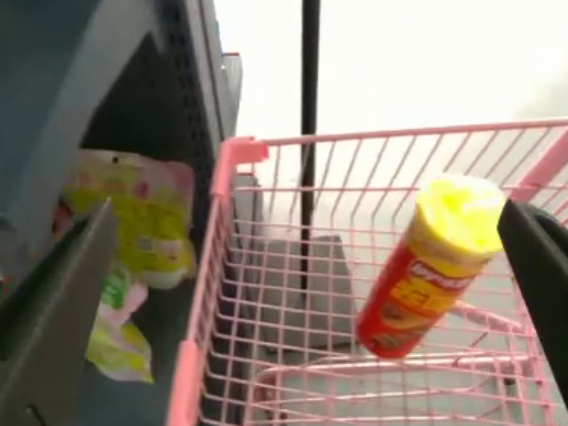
I'm wondering how far the yellow-green pack at <141, 220> is from the cart can at <429, 270>. In inches, please. Leave out the unit.
11.1
I'm wondering how far the point at <530, 94> is from the point at <17, 322>. In inches, please. Leave out the unit.
66.0
I'm wondering how far the point at <184, 414> is from the point at <179, 126>. In inches, please. Leave out the unit.
10.5
I'm wondering how far the point at <2, 223> is from the point at <85, 25>. In inches, please. Leave out the unit.
4.5
Tell me the distance from the viewpoint to the point at <85, 25>. In inches, please. Leave out the unit.
9.2
